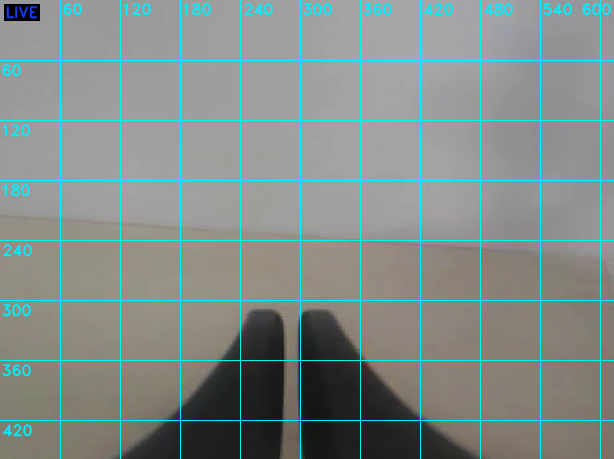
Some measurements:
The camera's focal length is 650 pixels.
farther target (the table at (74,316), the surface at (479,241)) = the surface at (479,241)
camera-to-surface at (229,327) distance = 50.7 cm
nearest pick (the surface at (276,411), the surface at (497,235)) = the surface at (276,411)
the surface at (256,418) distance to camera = 8.0 cm
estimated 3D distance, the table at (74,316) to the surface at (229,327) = 12.3 cm
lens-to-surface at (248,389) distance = 8.7 cm
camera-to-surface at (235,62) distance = 58.8 cm
